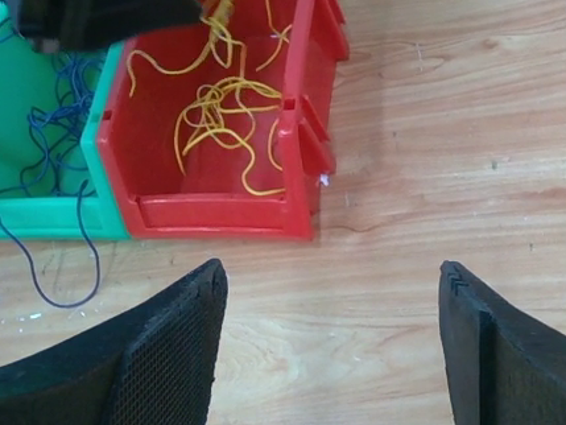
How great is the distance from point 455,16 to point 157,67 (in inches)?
7.92

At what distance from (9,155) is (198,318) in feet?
1.155

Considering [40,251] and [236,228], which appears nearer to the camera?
[236,228]

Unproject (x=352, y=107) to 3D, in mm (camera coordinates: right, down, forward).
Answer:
(48, -70, 377)

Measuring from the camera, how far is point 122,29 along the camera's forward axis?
0.964 ft

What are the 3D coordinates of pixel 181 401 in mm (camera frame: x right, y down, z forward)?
(-19, 36, 112)

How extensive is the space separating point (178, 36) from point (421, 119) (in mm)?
175

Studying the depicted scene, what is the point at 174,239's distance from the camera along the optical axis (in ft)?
1.280

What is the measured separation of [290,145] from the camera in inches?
11.64

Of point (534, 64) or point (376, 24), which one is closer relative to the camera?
point (534, 64)

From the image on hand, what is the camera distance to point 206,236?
347mm

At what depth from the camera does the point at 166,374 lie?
10.3cm

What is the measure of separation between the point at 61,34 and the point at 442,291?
211 millimetres

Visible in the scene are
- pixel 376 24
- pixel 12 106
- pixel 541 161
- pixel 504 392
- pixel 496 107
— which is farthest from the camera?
pixel 12 106

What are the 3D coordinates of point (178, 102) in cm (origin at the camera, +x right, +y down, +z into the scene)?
(-6.9, -7.5, 39.7)

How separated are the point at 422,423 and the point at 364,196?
136mm

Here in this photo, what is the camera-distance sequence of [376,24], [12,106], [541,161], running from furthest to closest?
[12,106] > [376,24] > [541,161]

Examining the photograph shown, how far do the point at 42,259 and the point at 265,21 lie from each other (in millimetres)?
232

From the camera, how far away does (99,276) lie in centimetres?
40.2

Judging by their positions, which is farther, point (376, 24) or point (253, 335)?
point (376, 24)

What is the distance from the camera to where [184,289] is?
4.83 inches

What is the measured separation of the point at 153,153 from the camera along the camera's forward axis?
1.219 feet

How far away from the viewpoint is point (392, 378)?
302 mm
